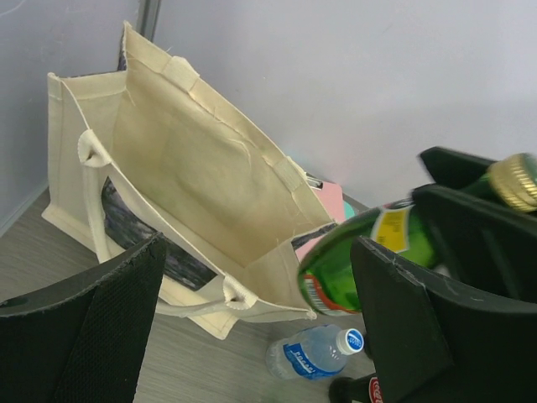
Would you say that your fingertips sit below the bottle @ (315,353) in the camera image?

no

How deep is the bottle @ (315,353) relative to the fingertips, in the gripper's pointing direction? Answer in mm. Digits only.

48

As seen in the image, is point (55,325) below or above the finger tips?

below

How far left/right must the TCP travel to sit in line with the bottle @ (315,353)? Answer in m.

right by 0.068

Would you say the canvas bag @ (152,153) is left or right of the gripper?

left

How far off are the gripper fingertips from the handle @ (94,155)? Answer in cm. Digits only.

23.7

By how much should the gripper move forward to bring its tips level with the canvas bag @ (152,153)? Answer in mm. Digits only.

326

